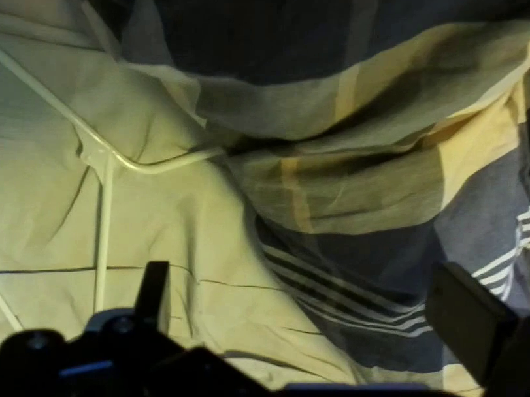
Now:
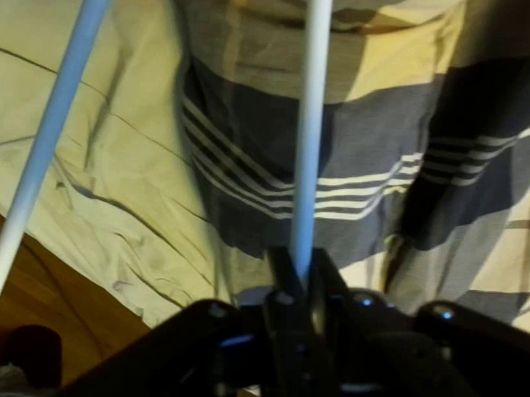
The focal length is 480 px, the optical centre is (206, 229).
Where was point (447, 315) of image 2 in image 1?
on the gripper
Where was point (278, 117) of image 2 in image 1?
[374, 253]
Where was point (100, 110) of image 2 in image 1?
[186, 282]
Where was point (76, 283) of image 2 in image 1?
hidden
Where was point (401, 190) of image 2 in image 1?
out of view
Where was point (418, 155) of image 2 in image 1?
out of view
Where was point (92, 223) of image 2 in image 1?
hidden
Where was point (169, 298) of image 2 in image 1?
out of view
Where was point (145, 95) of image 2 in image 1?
[223, 252]
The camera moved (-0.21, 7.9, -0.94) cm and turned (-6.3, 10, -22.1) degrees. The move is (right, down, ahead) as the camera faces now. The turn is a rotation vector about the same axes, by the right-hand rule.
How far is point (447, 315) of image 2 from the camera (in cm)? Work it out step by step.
In image 1: it moves with the camera, so can't triangulate
Estimated depth ≈ 11.7 cm
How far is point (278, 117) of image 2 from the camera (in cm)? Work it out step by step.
In image 1: (374, 253)
Lens distortion: small
Corrected for the turn = (374, 253) rotated by (6.3, -10, 22.1) degrees = (275, 244)
Disparity in y = 244 - 117 = 127 px
Pixels from centre = 244 - 229 = 15 px
Depth = (focal length × move down - pixels from centre × move ahead) / disparity = (480 × 7.9 - 15 × (-0.94)) / 127 = (3792 - (-14.1)) / 127 = 3806.1 / 127 = 30.0 cm
